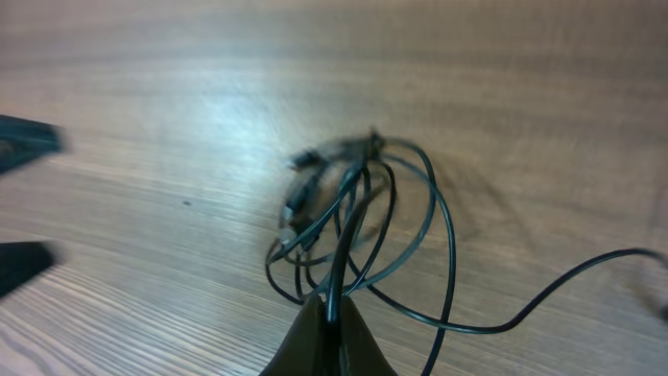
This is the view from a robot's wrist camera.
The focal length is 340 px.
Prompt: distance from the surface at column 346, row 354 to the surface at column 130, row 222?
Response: ~39.7 centimetres

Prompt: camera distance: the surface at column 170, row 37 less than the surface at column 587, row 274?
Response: no

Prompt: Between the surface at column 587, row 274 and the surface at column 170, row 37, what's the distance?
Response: ~46.1 centimetres

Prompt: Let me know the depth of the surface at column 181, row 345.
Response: ~34.9 centimetres

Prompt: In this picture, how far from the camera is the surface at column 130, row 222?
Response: ~38.5 centimetres

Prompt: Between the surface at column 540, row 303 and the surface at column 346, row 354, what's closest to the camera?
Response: the surface at column 346, row 354

